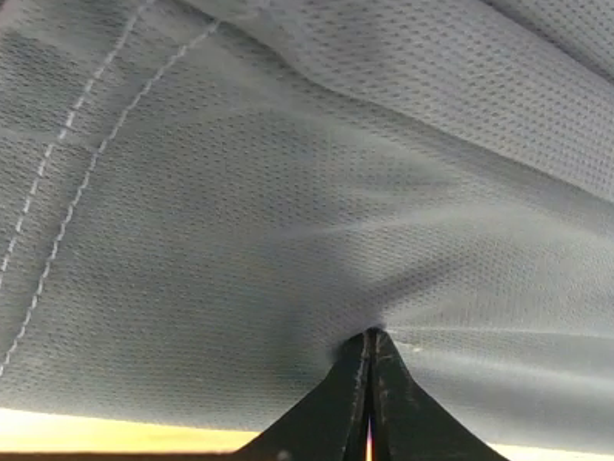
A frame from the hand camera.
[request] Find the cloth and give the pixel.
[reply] <378, 196>
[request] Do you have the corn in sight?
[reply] no
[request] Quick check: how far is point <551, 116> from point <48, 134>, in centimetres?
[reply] The vector from point <551, 116> to point <48, 134> has a length of 8.1 cm.
